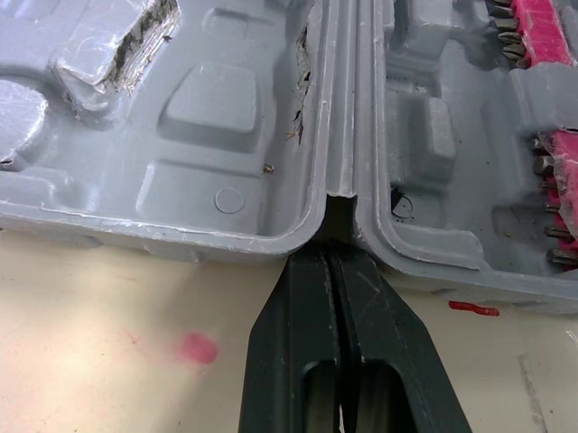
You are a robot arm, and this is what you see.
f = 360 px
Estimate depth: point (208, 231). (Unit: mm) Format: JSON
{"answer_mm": 77}

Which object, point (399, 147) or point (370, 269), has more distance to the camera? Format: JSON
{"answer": "point (399, 147)"}

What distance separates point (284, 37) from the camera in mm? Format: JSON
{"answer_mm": 123}

